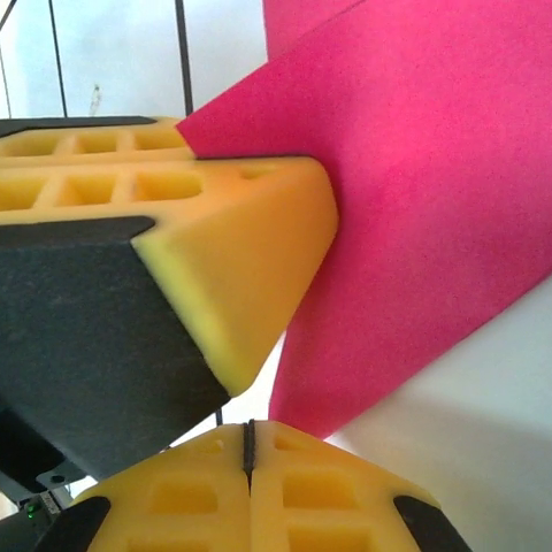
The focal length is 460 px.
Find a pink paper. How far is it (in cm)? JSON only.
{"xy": [453, 115], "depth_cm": 6.4}
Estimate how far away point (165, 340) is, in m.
0.07
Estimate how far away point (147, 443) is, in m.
0.08
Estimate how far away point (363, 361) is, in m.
0.09
